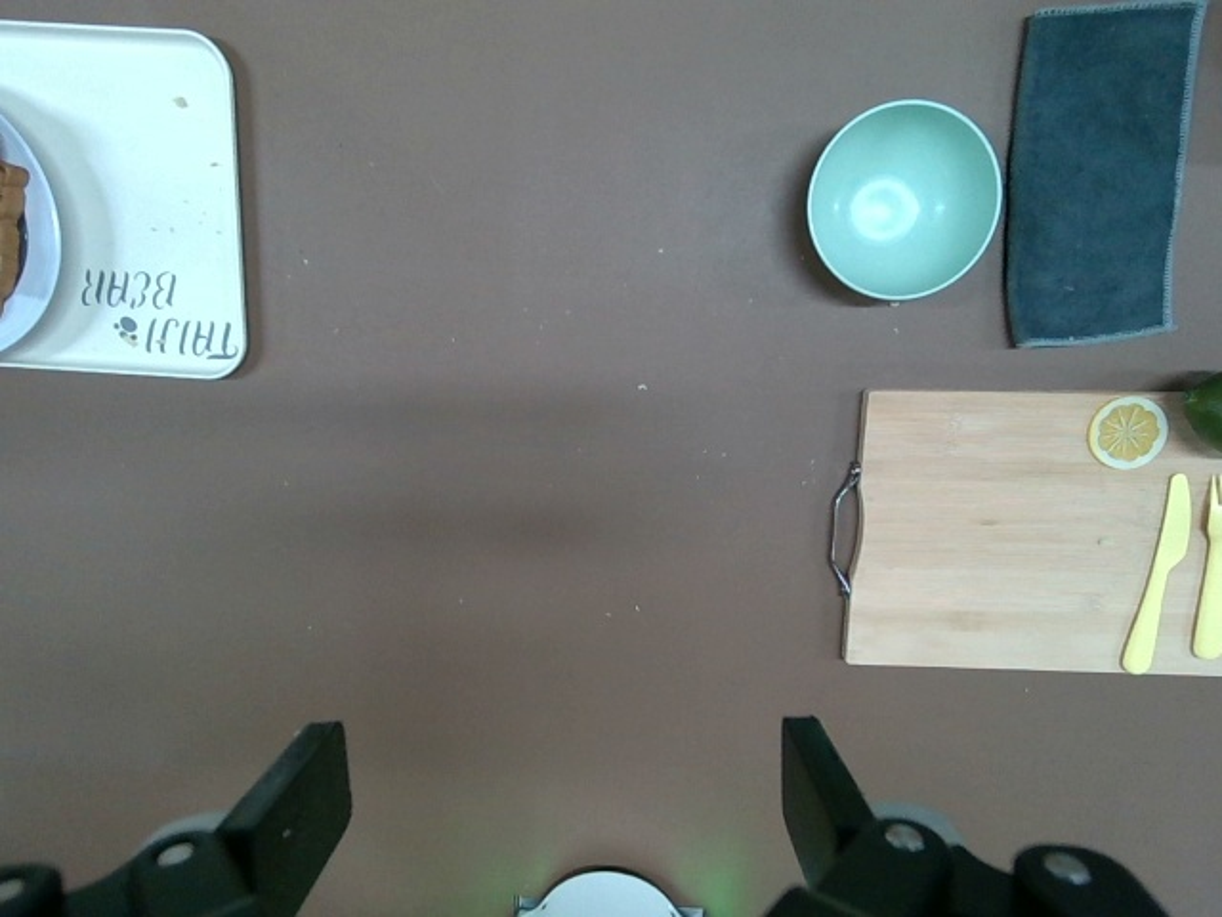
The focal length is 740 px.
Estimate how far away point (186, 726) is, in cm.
70.5
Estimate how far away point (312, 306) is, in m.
0.608
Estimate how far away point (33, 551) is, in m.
0.673
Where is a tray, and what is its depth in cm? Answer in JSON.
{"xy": [121, 113], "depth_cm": 58.3}
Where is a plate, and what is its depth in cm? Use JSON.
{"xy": [27, 304], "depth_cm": 61.7}
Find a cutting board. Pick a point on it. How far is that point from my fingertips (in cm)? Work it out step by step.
Where the fingertips would meet: pixel (566, 730), depth ≈ 16.4 cm
Cutting board: pixel (1007, 549), depth ≈ 60.9 cm
Ahead = object depth - fingertip depth = 60.9 - 16.4 = 44.5 cm
Right of the fingertips ≈ 33.6 cm
Down from the fingertips ≈ 1.3 cm
Total distance = sqrt(ahead^2 + right^2 + down^2) = sqrt(44.5^2 + 33.6^2 + 1.3^2) = 55.8 cm
